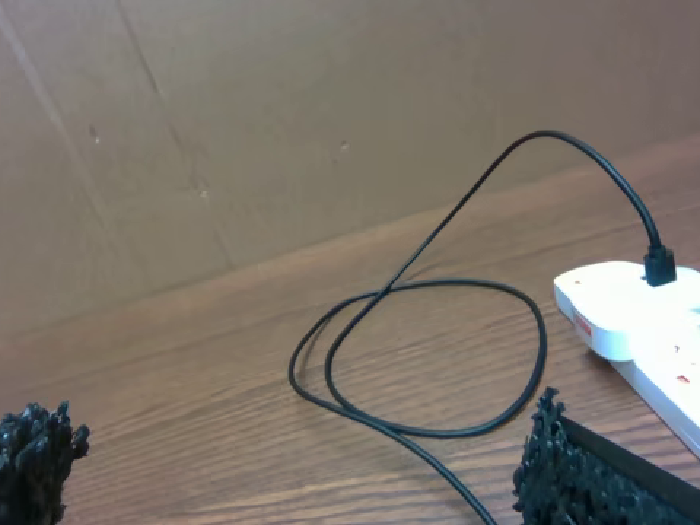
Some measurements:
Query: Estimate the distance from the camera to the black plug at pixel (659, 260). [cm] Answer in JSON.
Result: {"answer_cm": 26.8}
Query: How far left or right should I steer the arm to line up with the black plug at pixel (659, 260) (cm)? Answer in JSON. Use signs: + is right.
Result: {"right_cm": 20.4}
